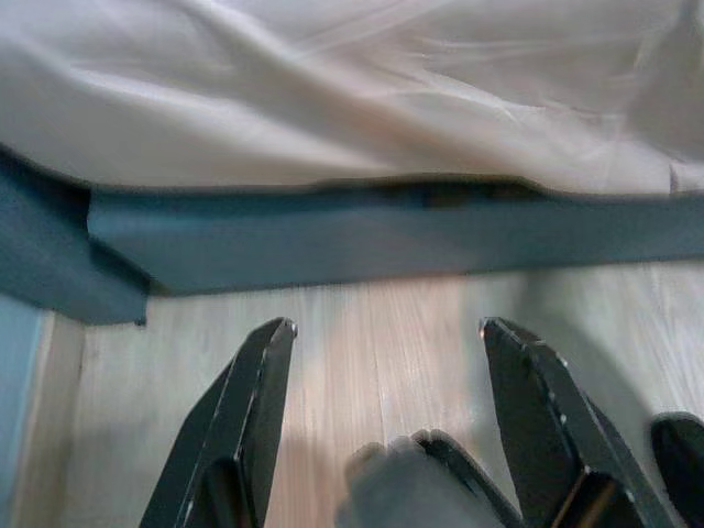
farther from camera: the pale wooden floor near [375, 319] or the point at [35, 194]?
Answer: pale wooden floor near [375, 319]
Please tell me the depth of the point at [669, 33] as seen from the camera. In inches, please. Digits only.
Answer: 9
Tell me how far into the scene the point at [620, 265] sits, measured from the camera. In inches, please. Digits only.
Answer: 24
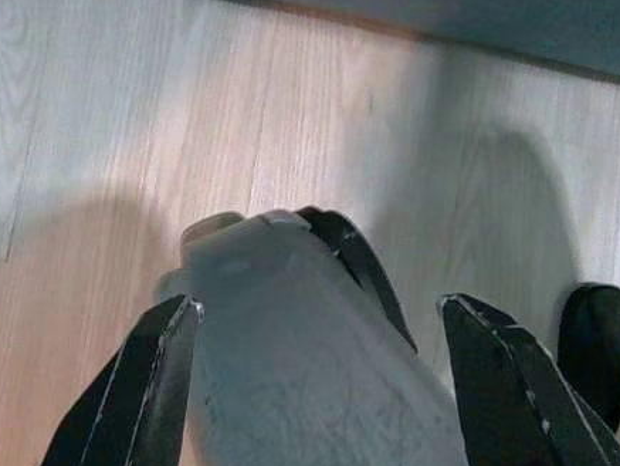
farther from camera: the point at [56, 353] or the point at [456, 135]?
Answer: point at [456, 135]
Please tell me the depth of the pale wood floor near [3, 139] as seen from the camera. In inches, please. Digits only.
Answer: 19
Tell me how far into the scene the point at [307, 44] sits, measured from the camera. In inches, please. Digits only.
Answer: 21
